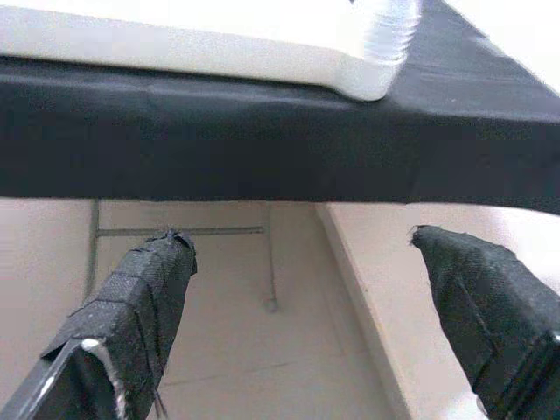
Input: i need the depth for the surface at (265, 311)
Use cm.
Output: 92.8
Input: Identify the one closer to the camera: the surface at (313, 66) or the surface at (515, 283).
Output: surface at (515, 283)
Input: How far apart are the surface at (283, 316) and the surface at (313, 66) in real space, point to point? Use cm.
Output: 77.2
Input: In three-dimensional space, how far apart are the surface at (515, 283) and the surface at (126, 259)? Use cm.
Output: 8.0
